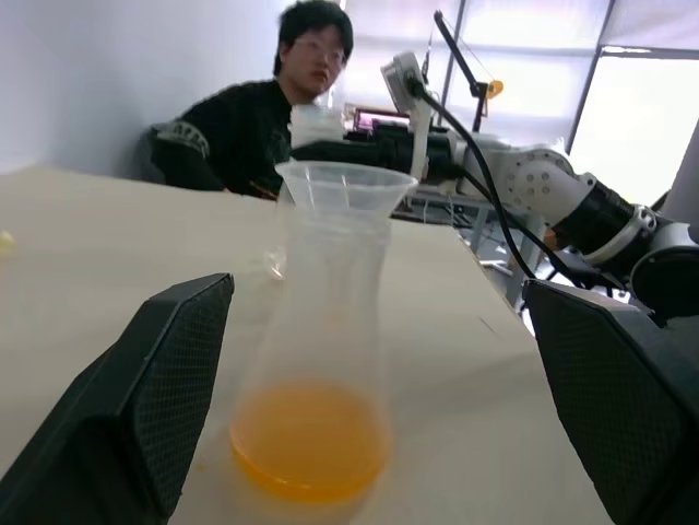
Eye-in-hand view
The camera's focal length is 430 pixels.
Query: Work out how far the spot at pixel column 618, row 224 is from the camera's viewpoint.
Result: Approx. 35 centimetres.
Query: How much larger is the depth of the spot at pixel column 649, row 290 than that of the spot at pixel column 247, row 447?
Result: Approx. 13 centimetres.
Query: The spot at pixel column 193, row 300: less than 4.1 centimetres from camera?
Result: No.
Query: How far is the spot at pixel column 649, row 290 to the spot at pixel column 618, row 224?
Result: Approx. 6 centimetres.
Query: How far into the scene is the spot at pixel column 260, row 503, counting from the camera?
Result: Approx. 18 centimetres.
Query: What's the distance from my viewpoint to the spot at pixel column 395, row 149?
Result: Approx. 33 centimetres.
Query: Please give distance of the spot at pixel column 260, row 503 from the spot at pixel column 395, row 149.
Result: Approx. 25 centimetres.
Query: how far is the spot at pixel column 193, row 300 from the spot at pixel column 606, row 194 in real life
Result: Approx. 37 centimetres.
